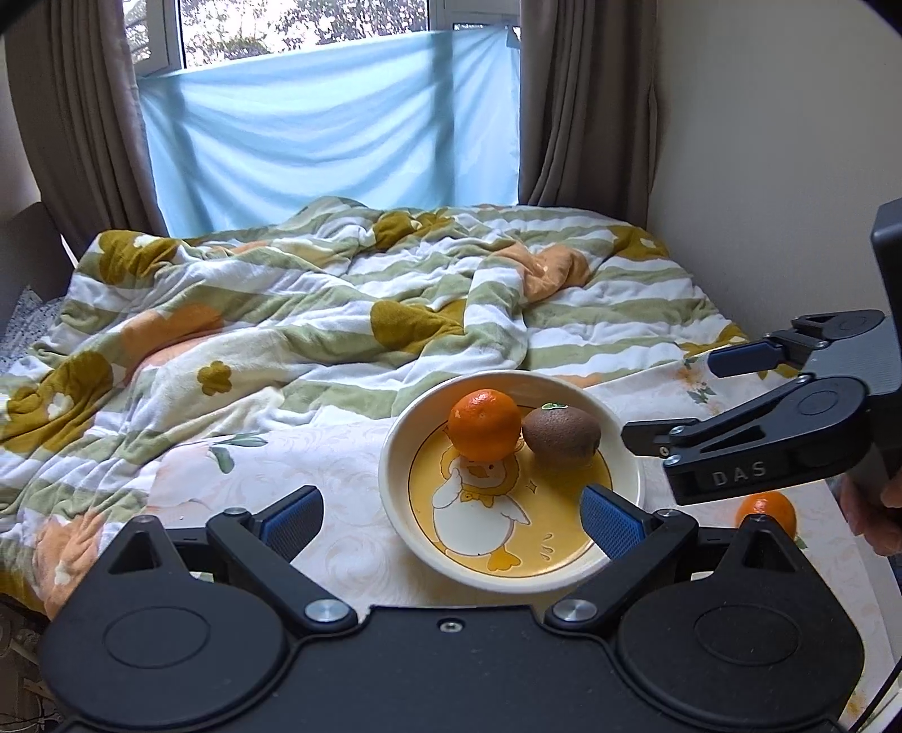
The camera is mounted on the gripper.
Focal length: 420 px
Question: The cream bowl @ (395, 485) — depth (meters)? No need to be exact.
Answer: 0.29

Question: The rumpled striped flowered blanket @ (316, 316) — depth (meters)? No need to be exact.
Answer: 0.73

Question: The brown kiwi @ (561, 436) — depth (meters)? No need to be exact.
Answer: 0.30

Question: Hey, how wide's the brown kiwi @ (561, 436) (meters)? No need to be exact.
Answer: 0.06

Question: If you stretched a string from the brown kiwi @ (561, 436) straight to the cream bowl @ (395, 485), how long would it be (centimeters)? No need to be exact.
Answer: 13

